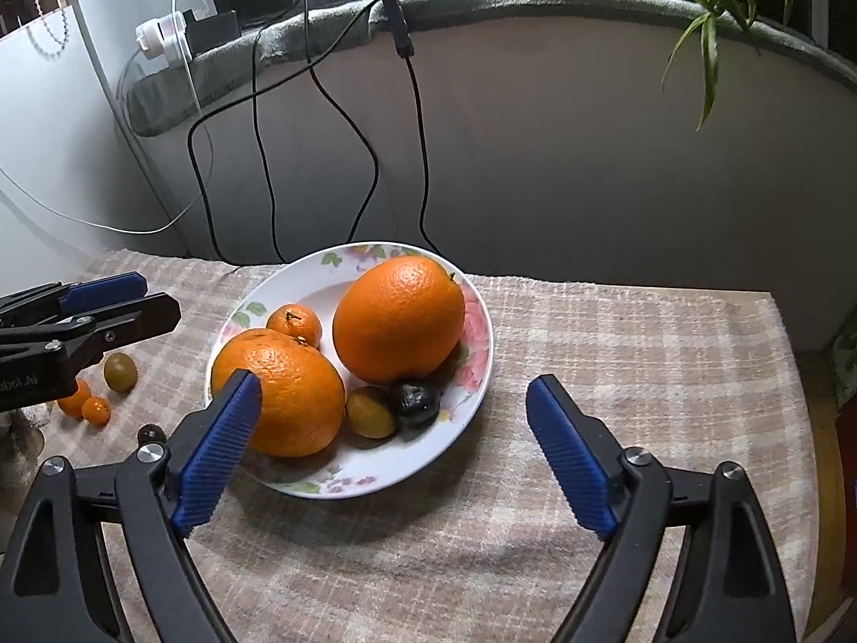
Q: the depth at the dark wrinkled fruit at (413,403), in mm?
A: Maybe 176 mm.
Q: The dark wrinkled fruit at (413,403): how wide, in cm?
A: Maybe 2.5 cm.
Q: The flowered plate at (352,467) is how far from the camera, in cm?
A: It's about 16.8 cm away.
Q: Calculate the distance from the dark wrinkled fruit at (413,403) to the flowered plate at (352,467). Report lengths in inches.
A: Looks like 1.8 in.
